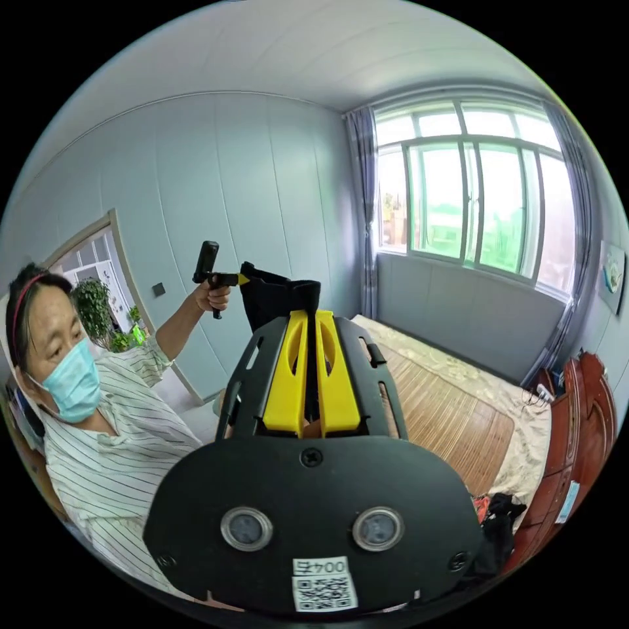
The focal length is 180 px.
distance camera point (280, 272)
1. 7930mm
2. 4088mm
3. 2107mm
3. 2107mm
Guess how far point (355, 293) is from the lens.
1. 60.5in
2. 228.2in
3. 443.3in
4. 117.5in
4. 117.5in
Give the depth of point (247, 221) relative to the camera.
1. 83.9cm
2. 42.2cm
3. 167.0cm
3. 167.0cm
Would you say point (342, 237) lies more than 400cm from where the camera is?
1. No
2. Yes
1. No
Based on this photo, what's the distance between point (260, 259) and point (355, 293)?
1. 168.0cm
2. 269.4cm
1. 168.0cm
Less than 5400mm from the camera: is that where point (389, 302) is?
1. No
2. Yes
2. Yes
